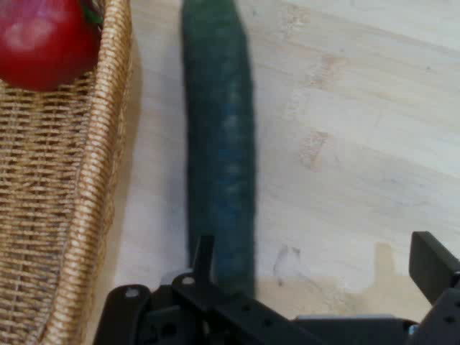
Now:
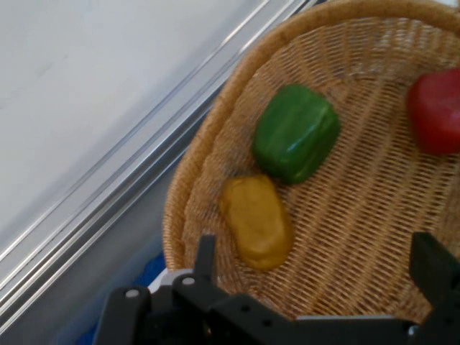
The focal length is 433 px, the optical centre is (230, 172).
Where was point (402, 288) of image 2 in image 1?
[39, 308]
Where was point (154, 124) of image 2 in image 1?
out of view
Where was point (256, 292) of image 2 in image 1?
out of view
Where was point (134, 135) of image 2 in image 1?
out of view
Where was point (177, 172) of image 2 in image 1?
out of view
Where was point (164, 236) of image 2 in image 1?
out of view
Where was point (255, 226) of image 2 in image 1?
out of view
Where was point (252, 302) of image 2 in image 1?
on the gripper
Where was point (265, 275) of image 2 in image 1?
out of view
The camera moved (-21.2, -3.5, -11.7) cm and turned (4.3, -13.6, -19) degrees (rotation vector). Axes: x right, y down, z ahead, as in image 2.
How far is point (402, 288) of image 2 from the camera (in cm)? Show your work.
Match in image 1: (39, 308)
Lens distortion: small
Corrected for the turn = (39, 308) rotated by (-4.3, 13.6, 19) degrees = (112, 282)
Parallax in x = 112 - 402 = -290 px
Pixels from centre = 112 - 230 = -118 px
Depth = (focal length × move right - pixels from centre × move ahead) / parallax = (433 × (-21.2) - (-118) × (-11.7)) / (-290) = (-9179.6 - 1380.6) / (-290) = -10560.2 / (-290) = 36.4 cm
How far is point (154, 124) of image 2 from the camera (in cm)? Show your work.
Match in image 1: out of view, so can't triangulate
Depth by eye ≈ 55.7 cm
